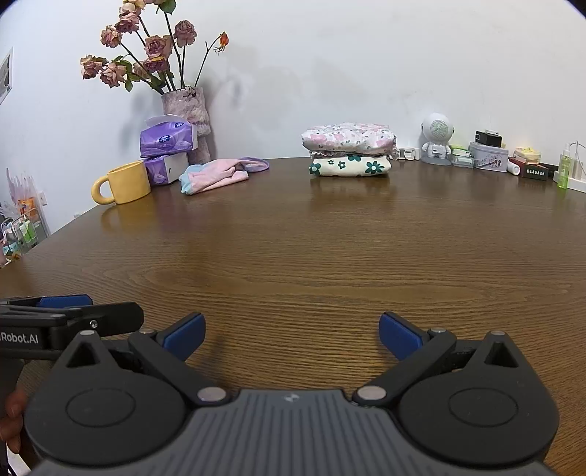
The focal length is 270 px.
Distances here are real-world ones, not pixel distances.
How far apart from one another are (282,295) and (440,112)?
67.9 centimetres

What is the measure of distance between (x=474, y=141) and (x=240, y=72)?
0.685 m

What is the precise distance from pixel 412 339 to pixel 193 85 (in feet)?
2.884

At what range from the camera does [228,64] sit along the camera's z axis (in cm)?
64.9

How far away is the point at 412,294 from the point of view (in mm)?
201

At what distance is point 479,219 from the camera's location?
307mm

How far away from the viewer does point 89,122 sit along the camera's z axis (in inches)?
32.81

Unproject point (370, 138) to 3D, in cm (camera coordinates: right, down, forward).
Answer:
(14.5, -20.5, 46.7)

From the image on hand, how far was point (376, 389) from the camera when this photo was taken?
57 mm

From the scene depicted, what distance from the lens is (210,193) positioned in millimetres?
492

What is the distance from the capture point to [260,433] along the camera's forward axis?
0.143 feet

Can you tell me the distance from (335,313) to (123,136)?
104.6 cm

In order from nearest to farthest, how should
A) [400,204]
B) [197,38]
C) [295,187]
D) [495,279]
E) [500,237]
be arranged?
1. [495,279]
2. [500,237]
3. [400,204]
4. [295,187]
5. [197,38]

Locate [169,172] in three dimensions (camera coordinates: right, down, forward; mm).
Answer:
(-297, -182, 595)

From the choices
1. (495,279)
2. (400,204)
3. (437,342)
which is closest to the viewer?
(437,342)

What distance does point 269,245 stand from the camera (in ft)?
0.954

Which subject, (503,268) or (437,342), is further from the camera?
(503,268)

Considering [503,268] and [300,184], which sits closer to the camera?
[503,268]

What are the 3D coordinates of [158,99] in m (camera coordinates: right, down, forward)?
(-0.452, -0.499, 0.741)

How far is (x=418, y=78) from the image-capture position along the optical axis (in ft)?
1.836

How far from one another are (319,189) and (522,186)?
1.543ft

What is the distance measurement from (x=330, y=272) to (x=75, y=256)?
0.366 metres

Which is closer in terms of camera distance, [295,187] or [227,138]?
[295,187]
